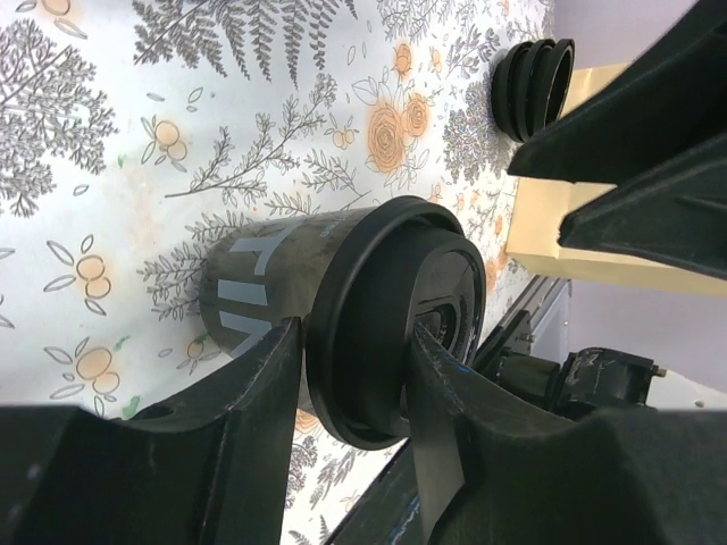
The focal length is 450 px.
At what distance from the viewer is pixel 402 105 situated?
0.996 feet

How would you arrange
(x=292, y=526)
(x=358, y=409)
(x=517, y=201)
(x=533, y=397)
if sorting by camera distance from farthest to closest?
(x=517, y=201) → (x=533, y=397) → (x=292, y=526) → (x=358, y=409)

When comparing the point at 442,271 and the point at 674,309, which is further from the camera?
the point at 674,309

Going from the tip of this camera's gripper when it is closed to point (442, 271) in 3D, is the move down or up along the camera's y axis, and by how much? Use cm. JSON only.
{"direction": "up", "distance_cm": 2.0}

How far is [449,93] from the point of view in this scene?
0.350 m

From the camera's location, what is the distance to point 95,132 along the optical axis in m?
0.160

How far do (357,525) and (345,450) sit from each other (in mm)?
72

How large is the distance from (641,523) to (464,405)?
0.047m

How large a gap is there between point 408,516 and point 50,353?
33.4cm

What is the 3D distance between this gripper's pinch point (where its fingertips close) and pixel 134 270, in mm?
93

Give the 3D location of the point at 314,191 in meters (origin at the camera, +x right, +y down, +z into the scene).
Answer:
(-0.023, -0.048, 0.249)

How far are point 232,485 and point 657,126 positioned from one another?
194 millimetres

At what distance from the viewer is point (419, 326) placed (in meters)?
0.134

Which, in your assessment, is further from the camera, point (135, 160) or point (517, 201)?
point (517, 201)

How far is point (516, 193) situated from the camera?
490mm

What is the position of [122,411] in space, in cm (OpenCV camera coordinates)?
(-9.5, 5.5, 18.0)

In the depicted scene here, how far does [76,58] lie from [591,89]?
18.98 inches

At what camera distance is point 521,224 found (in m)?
0.482

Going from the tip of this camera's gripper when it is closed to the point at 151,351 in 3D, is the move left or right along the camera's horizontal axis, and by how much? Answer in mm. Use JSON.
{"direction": "left", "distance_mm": 84}

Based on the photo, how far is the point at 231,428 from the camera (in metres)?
0.065

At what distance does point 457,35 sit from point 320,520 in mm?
370

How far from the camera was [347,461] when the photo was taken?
1.003 ft

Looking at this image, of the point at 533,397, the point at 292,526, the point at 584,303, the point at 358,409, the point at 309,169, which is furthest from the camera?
the point at 584,303

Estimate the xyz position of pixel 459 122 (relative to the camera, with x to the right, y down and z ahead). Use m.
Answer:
(0.087, -0.129, 0.370)

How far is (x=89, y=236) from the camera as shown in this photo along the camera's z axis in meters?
0.163

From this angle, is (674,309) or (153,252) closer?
(153,252)

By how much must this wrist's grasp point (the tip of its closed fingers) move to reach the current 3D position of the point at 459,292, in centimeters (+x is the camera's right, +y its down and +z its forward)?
(3.9, -1.2, 1.0)
